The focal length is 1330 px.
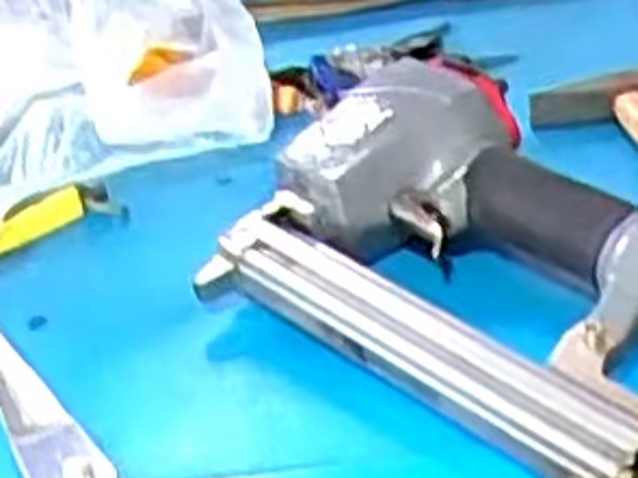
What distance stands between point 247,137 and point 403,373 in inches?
8.90

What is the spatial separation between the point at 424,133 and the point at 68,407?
0.198 meters

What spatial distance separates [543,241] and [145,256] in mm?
200

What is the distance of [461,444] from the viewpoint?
48.5cm

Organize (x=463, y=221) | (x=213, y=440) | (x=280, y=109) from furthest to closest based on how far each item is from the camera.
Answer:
(x=280, y=109) > (x=463, y=221) > (x=213, y=440)

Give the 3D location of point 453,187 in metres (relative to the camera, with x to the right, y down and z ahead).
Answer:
(0.058, -0.022, 0.575)

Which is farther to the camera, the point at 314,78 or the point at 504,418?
the point at 314,78

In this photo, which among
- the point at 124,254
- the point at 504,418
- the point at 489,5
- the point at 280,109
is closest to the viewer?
the point at 504,418

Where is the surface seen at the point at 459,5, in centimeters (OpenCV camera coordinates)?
(9.0, -14.9, 85.5)

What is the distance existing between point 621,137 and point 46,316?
31.3cm

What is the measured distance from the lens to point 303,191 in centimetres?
58.3

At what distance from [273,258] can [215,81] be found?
15.9 cm

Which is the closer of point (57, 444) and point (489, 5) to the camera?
point (57, 444)

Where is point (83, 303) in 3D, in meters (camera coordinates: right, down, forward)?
(-0.108, 0.030, 0.610)

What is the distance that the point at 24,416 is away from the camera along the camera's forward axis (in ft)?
1.702

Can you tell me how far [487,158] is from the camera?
59.5 centimetres

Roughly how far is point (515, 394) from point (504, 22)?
16.92 inches

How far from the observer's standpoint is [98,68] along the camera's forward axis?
2.231 feet

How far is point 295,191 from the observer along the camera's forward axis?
1.920 feet

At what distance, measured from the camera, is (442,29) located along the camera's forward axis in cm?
84.4

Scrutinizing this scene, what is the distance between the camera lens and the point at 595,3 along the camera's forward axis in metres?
0.862

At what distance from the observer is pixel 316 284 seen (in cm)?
54.0

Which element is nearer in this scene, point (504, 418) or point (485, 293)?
point (504, 418)
